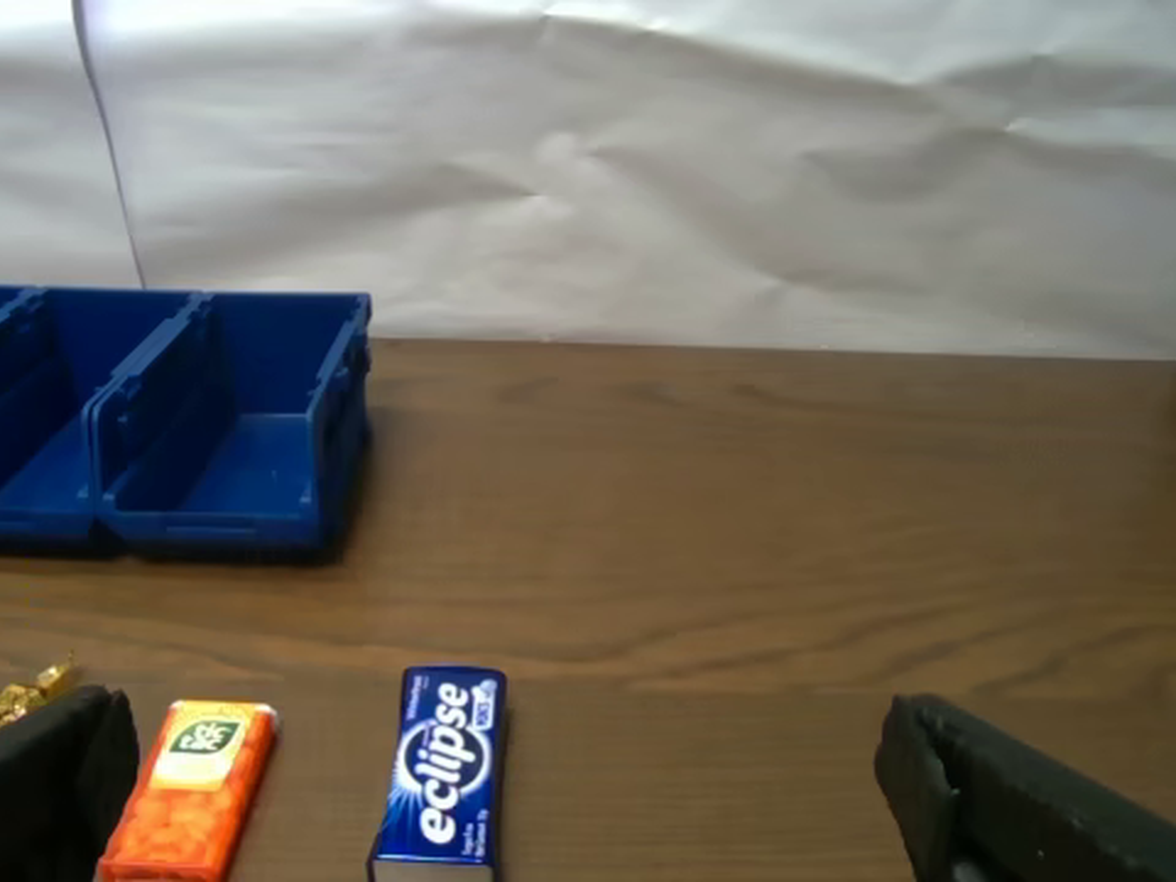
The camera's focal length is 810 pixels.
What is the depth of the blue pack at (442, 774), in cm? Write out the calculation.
Physical size: about 3.4 cm
Edge pixels: (393, 772), (501, 778)
Apparent size = sqrt((501 - 393)^2 + (778 - 772)^2) = 108 px
Distance = focal length * physical size / apparent size = 810 * 3.4 / 108 = 25.5 cm
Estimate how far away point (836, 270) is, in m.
0.579
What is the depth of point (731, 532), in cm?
41.3
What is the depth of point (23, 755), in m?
0.075
